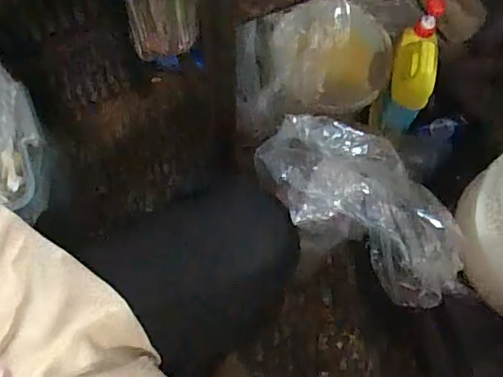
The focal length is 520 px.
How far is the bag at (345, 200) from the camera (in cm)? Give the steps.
Edges: (285, 117), (441, 301)
True size ≈ 21.1 cm
Size in the image = √((441 − 285)² + (301 − 117)²) = 241 px
Depth = focal length × true size / size in the image = 520 × 21.1 / 241 = 45.5 cm
